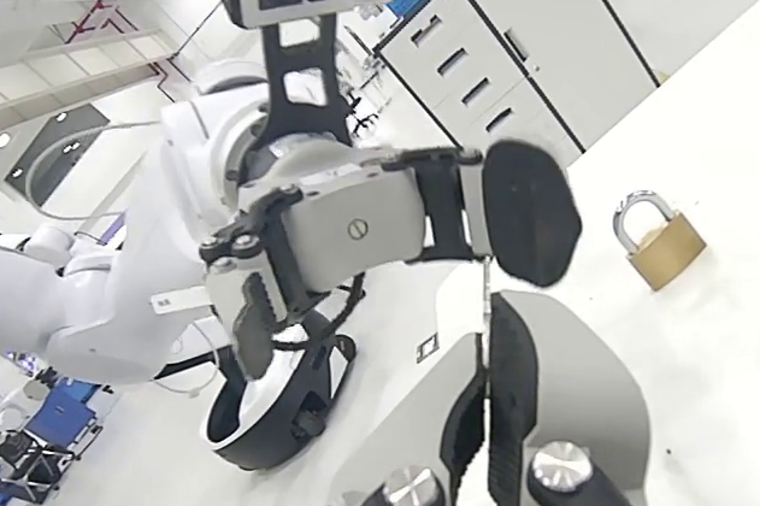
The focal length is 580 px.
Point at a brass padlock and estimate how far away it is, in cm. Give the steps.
Pixel: (671, 247)
Edges: (629, 255), (679, 215)
Size in pixels = √((679 - 629)² + (255 - 215)²) = 64 px
Physical size ≈ 3.7 cm
Depth = focal length × physical size / size in pixels = 580 × 3.7 / 64 = 33.5 cm
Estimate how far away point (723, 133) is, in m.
0.427
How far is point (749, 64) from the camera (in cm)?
46.7
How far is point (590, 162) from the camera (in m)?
0.573
